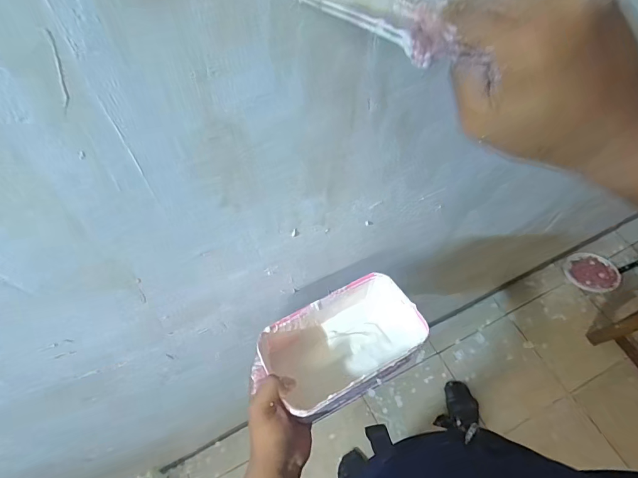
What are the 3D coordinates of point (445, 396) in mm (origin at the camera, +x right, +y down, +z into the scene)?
(405, 505, 1225)

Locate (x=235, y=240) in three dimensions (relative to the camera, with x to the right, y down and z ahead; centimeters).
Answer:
(-8.3, 0.2, 38.1)

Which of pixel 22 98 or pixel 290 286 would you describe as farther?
pixel 290 286

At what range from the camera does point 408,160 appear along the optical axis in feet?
1.35

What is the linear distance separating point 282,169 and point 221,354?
0.40 meters

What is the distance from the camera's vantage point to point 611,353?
1.26m

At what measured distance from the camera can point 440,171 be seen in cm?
46.6

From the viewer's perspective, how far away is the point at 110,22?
7.41 inches

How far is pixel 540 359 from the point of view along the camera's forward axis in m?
1.27

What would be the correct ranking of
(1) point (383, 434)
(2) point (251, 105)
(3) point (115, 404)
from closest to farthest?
(2) point (251, 105), (1) point (383, 434), (3) point (115, 404)

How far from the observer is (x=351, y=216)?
1.511 feet

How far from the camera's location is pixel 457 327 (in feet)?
4.33

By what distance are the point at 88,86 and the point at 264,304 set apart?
1.235 feet

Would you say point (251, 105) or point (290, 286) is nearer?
point (251, 105)

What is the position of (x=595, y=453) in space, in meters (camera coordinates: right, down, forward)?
(0.813, 0.633, 1.127)

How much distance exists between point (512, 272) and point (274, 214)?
129.8 cm

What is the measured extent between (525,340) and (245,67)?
54.07 inches

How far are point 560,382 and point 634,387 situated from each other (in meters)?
0.23

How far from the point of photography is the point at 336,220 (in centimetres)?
44.9

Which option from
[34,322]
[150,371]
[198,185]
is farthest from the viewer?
[150,371]

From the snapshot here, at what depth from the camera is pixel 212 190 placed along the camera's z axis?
1.024ft

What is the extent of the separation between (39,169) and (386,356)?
397 mm

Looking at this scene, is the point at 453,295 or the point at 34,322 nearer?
the point at 34,322
